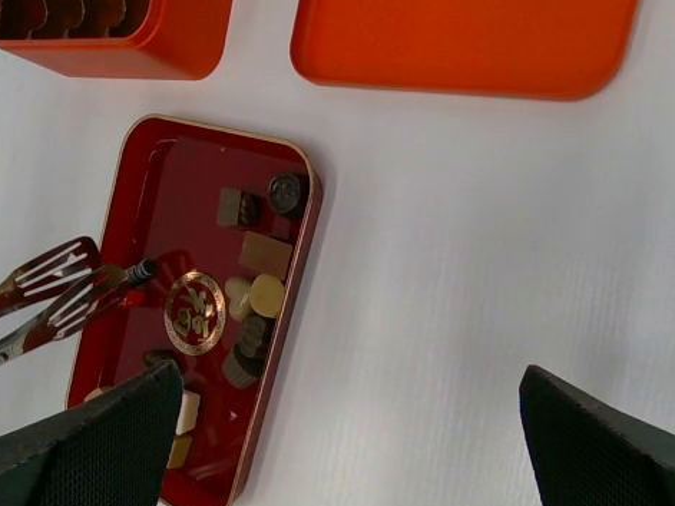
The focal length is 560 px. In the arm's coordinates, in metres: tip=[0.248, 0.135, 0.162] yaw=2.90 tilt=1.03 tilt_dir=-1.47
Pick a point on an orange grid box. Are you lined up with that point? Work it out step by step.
Orange grid box: at (112, 55)
Spot straight below the gripper: (500, 363)
Error right in the picture ≈ -0.231 m
Error up in the picture ≈ 0.192 m
Picture right, in the arm's axes = (cos(yaw), sin(yaw)) = (cos(2.90), sin(2.90)) = (-0.971, 0.239)
Picture up, in the arm's axes = (-sin(yaw), cos(yaw)) = (-0.239, -0.971)
Move = error right · picture right + error up · picture up = -0.231 · (-0.971, 0.239) + 0.192 · (-0.239, -0.971) = (0.178, -0.242) m
Target = tip + move = (0.248, 0.135) + (0.178, -0.242) = (0.426, -0.107) m
Length of the move = √(0.178² + (-0.242)²) = 0.300 m
Lined up (within 0.02 m)? 0.300 ≥ 0.02, so no
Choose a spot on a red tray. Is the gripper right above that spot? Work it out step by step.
Red tray: at (135, 202)
Spot straight below the gripper: (500, 363)
Error right in the picture ≈ -0.253 m
Error up in the picture ≈ 0.109 m
Picture right, in the arm's axes = (cos(yaw), sin(yaw)) = (cos(2.90), sin(2.90)) = (-0.971, 0.239)
Picture up, in the arm's axes = (-sin(yaw), cos(yaw)) = (-0.239, -0.971)
Move = error right · picture right + error up · picture up = -0.253 · (-0.971, 0.239) + 0.109 · (-0.239, -0.971) = (0.220, -0.166) m
Target = tip + move = (0.248, 0.135) + (0.220, -0.166) = (0.468, -0.031) m
Length of the move = √(0.220² + (-0.166)²) = 0.276 m
Lined up (within 0.02 m)? 0.276 ≥ 0.02, so no
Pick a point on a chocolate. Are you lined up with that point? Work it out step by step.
Chocolate: at (268, 296)
Spot straight below the gripper: (500, 363)
Error right in the picture ≈ -0.129 m
Error up in the picture ≈ 0.037 m
Picture right, in the arm's axes = (cos(yaw), sin(yaw)) = (cos(2.90), sin(2.90)) = (-0.971, 0.239)
Picture up, in the arm's axes = (-sin(yaw), cos(yaw)) = (-0.239, -0.971)
Move = error right · picture right + error up · picture up = -0.129 · (-0.971, 0.239) + 0.037 · (-0.239, -0.971) = (0.116, -0.067) m
Target = tip + move = (0.248, 0.135) + (0.116, -0.067) = (0.364, 0.068) m
Length of the move = √(0.116² + (-0.067)²) = 0.134 m
Lined up (within 0.02 m)? 0.134 ≥ 0.02, so no
